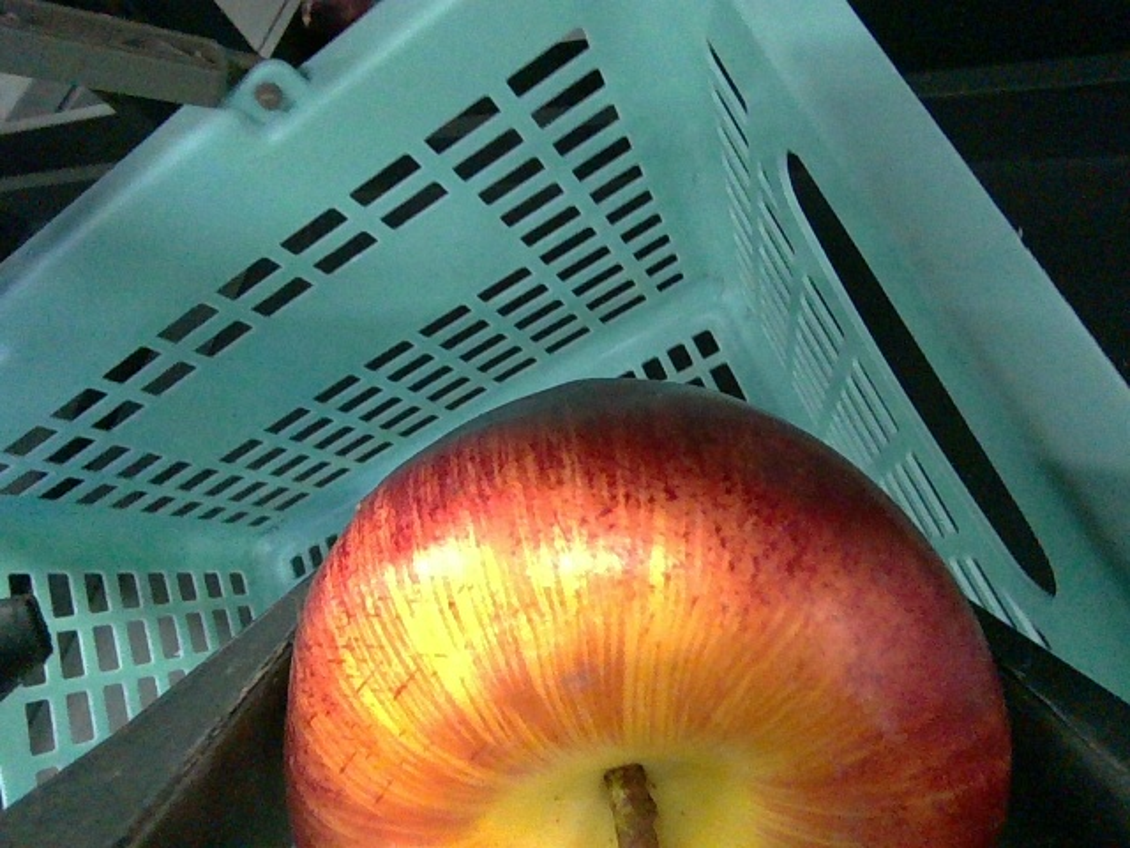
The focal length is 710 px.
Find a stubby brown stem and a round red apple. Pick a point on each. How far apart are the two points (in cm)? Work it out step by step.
Stubby brown stem: pixel (627, 806), depth ≈ 6.5 cm
Round red apple: pixel (645, 656), depth ≈ 6.0 cm
Offset in the image plane ≈ 1.6 cm
Depth offset = 6.5 - 6.0 = 0.5 cm
Straight-line distance = √(offset in the image plane² + depth offset²) = √(1.6² + 0.5²) = 1.7 cm
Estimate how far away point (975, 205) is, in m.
0.110
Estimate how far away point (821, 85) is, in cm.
13.1
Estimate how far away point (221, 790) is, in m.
0.067
